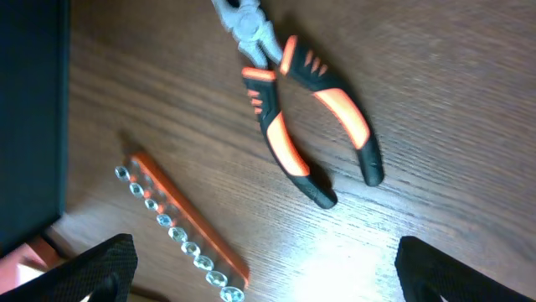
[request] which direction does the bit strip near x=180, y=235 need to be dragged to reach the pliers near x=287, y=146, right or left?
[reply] right
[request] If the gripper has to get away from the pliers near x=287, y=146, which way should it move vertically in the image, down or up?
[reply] down
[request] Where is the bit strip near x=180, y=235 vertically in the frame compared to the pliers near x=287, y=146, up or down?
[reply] down
